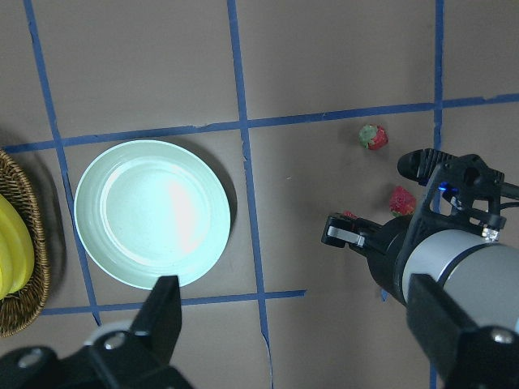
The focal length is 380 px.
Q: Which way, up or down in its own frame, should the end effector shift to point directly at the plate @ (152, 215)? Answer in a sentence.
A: For pointing at the plate @ (152, 215), the required vertical shift in the end effector's frame is down.
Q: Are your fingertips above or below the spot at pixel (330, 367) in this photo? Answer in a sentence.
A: The fingertips appear above the spot at pixel (330, 367) in the photo.
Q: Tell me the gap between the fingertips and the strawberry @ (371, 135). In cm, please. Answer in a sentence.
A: From the end effector fingertips to the strawberry @ (371, 135) it is 32.4 centimetres.
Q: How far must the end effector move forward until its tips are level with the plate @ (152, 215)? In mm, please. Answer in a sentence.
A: Only counting the approach direction, the plate @ (152, 215) is forward of the fingertip plane by 327 millimetres.
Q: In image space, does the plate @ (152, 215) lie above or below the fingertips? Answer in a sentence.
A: In the camera image, the plate @ (152, 215) is above the fingertips.
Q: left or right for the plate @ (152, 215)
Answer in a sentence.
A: With respect to the fingers, the plate @ (152, 215) is located on the left.
